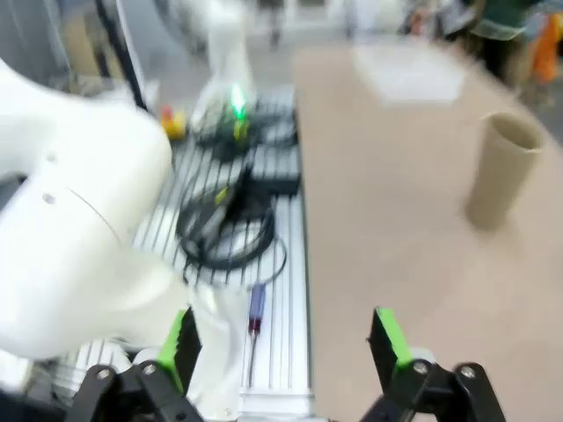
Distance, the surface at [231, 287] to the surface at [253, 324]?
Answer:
10 centimetres
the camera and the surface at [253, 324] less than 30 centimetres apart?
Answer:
No
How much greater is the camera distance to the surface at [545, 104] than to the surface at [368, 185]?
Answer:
167 centimetres
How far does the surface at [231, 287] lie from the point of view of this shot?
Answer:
57 centimetres
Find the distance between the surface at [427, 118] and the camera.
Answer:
62 centimetres
